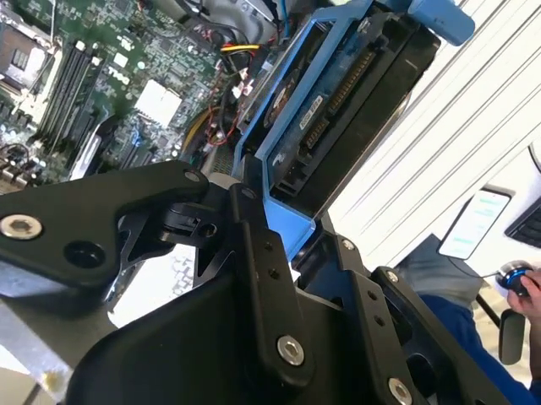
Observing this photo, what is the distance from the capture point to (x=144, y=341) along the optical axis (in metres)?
0.060

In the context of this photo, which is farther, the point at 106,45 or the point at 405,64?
the point at 106,45

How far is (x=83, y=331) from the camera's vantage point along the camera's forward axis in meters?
0.062

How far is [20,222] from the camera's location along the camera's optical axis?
0.064 m

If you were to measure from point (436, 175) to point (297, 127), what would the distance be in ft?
1.419

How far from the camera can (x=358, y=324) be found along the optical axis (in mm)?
81

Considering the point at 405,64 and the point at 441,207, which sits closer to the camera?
the point at 405,64

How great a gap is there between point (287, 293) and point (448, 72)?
1.499 feet

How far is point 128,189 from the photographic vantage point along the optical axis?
87 millimetres

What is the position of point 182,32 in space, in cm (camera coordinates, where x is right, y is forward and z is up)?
(-10.1, 38.0, 19.5)

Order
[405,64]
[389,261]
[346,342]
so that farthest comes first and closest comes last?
1. [389,261]
2. [405,64]
3. [346,342]

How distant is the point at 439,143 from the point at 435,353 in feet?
1.469

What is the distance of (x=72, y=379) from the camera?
5.2 centimetres

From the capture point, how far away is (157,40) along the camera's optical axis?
388 mm

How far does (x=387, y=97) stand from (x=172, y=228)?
84 mm

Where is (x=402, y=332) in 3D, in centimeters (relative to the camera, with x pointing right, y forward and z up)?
(4.0, 10.1, -4.0)

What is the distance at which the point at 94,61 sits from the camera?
378 millimetres

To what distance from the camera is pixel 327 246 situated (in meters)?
0.123

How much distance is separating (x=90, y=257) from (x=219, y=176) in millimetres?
63

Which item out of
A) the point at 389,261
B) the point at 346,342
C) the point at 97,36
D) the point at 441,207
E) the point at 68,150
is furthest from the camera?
the point at 389,261

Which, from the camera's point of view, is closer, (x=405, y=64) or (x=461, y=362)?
(x=461, y=362)

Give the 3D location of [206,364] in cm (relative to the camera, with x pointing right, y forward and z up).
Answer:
(-1.2, 6.2, -3.0)
